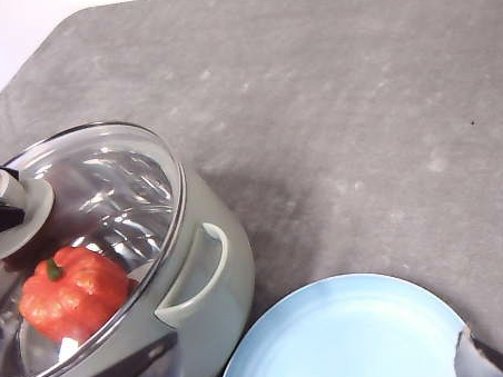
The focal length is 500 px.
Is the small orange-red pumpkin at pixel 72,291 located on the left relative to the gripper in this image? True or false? True.
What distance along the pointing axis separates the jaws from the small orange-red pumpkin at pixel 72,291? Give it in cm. 22.1
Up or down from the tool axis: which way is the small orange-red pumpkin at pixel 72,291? down
